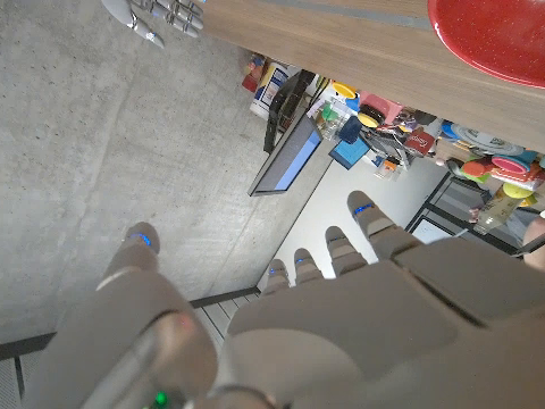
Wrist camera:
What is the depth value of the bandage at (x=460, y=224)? not in frame
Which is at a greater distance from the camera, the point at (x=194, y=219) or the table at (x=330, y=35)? the point at (x=194, y=219)
